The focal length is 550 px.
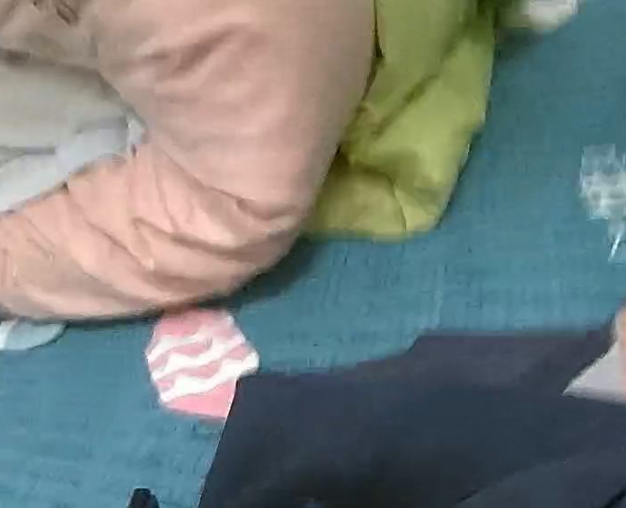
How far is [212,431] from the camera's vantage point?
0.962ft

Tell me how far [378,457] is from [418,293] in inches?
4.23

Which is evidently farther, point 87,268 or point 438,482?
point 87,268

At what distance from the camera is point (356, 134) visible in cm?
32.5

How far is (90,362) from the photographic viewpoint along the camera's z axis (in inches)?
14.88

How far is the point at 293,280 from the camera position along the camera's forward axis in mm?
355

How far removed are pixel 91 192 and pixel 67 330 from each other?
0.505 ft

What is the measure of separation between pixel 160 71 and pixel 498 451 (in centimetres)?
23.4

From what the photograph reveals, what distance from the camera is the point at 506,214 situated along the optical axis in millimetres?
329

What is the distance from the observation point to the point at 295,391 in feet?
0.909

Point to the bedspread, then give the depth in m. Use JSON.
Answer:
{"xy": [13, 477], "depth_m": 0.324}

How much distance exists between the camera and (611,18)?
1.479ft

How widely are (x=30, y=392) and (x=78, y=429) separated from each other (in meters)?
0.080

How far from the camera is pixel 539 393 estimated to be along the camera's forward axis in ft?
0.749

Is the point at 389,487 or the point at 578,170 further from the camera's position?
the point at 578,170

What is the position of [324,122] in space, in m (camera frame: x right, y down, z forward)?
(0.007, -0.068, 0.277)

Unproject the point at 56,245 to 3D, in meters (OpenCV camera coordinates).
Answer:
(-0.168, -0.011, 0.335)

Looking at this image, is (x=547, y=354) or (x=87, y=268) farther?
(x=87, y=268)
